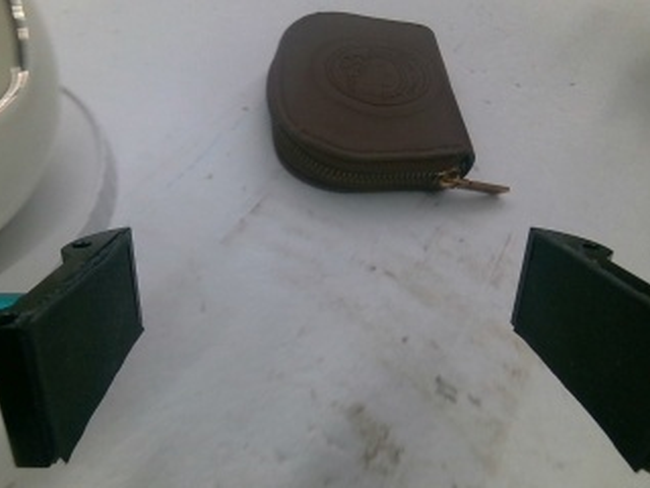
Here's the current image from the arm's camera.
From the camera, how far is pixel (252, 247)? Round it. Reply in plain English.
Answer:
In camera coordinates, pixel (252, 247) has a depth of 0.18 meters.
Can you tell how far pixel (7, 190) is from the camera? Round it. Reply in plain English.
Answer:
The picture puts pixel (7, 190) at a depth of 0.12 meters.
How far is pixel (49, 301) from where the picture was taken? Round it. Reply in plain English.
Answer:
The camera is separated from pixel (49, 301) by 0.06 meters.
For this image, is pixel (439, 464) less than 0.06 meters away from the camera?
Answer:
no
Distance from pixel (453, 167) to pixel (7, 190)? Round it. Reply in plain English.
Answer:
Between pixel (7, 190) and pixel (453, 167), the distance is 0.16 meters.
